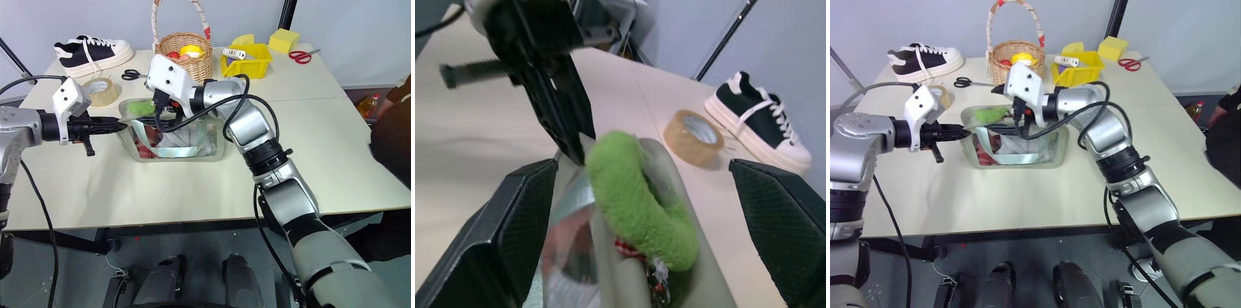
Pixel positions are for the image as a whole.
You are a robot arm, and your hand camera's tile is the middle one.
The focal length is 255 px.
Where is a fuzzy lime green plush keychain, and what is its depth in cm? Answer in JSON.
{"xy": [636, 199], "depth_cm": 9.2}
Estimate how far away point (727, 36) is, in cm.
100.9
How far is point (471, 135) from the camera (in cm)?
30.0
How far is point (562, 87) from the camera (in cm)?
16.9
